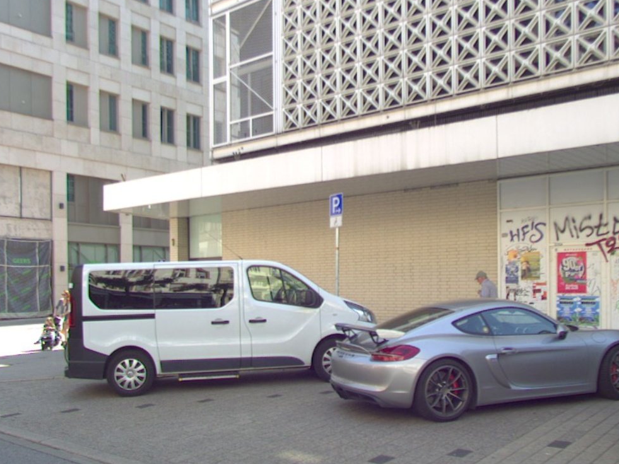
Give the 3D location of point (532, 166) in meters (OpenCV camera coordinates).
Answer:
(4.77, -1.34, 13.60)

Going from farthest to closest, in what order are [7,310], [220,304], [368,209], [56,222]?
[56,222] > [7,310] > [368,209] > [220,304]

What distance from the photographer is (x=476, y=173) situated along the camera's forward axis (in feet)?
47.3

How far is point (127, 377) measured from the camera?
893cm

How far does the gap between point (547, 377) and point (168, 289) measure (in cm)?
531

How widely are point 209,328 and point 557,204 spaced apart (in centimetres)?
804

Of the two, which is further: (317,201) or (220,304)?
(317,201)

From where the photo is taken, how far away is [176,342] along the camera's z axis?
9.13 metres

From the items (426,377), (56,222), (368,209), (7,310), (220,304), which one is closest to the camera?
(426,377)

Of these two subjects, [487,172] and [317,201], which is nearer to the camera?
[487,172]

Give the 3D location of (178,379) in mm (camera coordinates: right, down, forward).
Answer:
(-1966, 2161, 9372)

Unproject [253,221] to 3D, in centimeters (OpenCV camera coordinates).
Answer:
(-164, -29, 1893)

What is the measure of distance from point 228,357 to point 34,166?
27.9 m

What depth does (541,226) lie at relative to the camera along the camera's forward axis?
13409mm

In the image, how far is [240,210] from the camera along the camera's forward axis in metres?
19.1

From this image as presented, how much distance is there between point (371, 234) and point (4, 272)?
23197 mm

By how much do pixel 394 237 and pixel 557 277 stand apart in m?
4.16

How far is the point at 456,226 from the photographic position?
14694mm

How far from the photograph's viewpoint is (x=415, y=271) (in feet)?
50.2

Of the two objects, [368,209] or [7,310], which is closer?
[368,209]

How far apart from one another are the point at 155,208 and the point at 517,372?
13500mm

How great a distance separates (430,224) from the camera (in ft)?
49.7

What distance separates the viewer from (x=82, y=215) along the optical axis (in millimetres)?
35459
